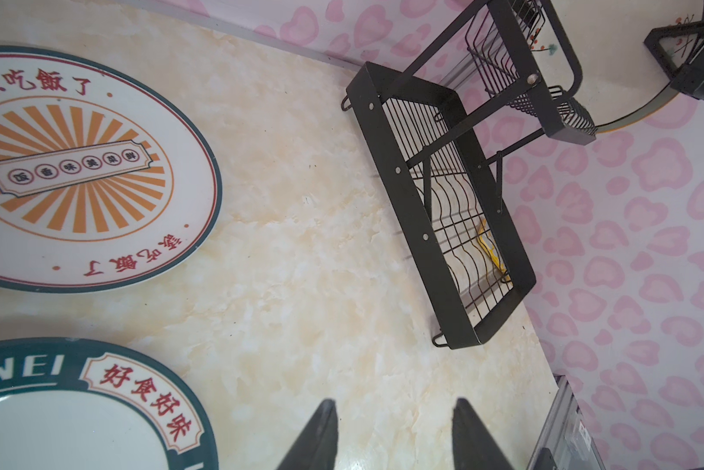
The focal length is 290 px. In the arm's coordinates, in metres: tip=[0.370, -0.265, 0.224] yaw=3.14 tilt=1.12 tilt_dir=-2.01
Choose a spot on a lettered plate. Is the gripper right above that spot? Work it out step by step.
Lettered plate: at (103, 438)
Where the gripper would land: (216, 417)
Offset right in the picture ≈ -0.066 m
Offset up in the picture ≈ -0.010 m
Picture right, in the arm's axes = (cos(yaw), sin(yaw)) = (cos(3.14), sin(3.14)) = (-1.000, 0.002)
Picture up, in the arm's axes = (-sin(yaw), cos(yaw)) = (-0.002, -1.000)
Move = offset right * picture right + offset up * picture up = -0.066 * (-1.000, 0.002) + (-0.010) * (-0.002, -1.000) = (0.066, 0.010) m
Goal = tip + move = (0.370, -0.265) + (0.066, 0.010) = (0.436, -0.255) m
Length of the move = sqrt(0.066^2 + 0.010^2) = 0.067 m
Lined up (within 0.02 m)? 0.067 >= 0.02, so no
